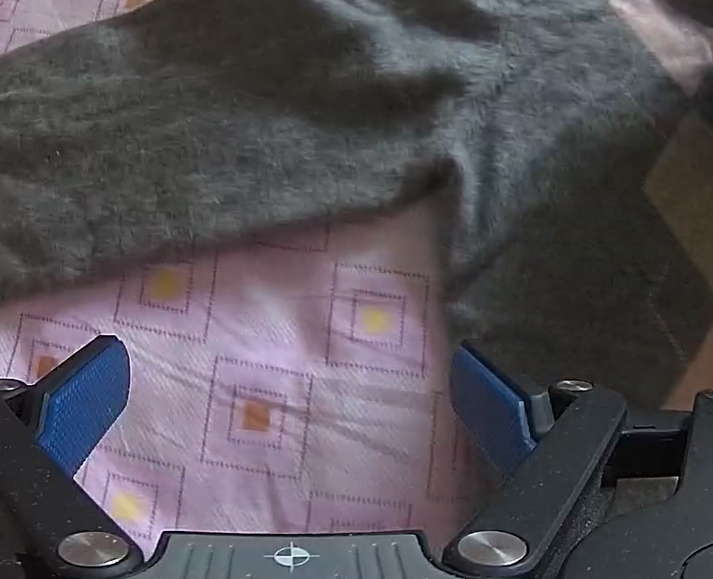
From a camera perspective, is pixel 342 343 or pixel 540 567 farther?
pixel 342 343

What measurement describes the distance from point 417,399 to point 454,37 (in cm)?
15.4

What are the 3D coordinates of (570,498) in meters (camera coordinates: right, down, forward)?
(0.026, 0.026, 0.077)

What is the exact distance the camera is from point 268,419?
9.27 inches

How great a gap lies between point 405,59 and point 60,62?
0.484ft

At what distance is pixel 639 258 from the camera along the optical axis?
0.842 feet

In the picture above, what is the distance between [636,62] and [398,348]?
0.569ft

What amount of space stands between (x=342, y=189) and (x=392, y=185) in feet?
0.06

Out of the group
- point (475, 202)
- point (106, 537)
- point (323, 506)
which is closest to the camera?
point (106, 537)

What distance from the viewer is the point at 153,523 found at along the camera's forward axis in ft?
0.73

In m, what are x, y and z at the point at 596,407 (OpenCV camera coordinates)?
(0.038, 0.019, 0.100)

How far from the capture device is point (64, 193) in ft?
0.80

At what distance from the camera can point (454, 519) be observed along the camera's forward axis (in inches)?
9.10

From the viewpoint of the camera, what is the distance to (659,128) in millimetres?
274

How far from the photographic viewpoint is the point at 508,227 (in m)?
0.25

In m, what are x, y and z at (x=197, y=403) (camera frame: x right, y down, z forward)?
(-0.056, 0.041, 0.234)

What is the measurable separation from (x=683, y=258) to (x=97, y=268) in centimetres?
23.3

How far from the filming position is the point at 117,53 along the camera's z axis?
26.1 centimetres

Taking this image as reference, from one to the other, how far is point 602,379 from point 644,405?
0.02 meters

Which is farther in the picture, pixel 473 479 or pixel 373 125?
pixel 373 125

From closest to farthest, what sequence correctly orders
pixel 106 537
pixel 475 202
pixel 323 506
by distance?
pixel 106 537
pixel 323 506
pixel 475 202

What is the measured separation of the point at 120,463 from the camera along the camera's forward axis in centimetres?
22.6
